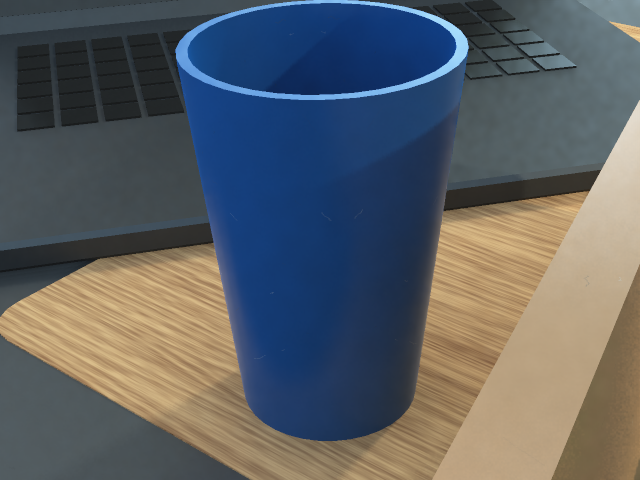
Going straight from the spot at pixel 215,170 to the cup @ 325,198 covers 1.2 in.
Between the cup @ 325,198 and the spot at pixel 168,10, the lens is nearest to the cup @ 325,198.
distance from the spot at pixel 193,479 to the spot at pixel 142,333 is roughly 2.9 in
Going straight from the spot at pixel 49,119 to the spot at pixel 218,202 covers 9.0 in.
The spot at pixel 215,170 lies at roughly 10.7 in from the camera.
Relative to the camera, the spot at pixel 193,479 sits at a depth of 11.7 in.
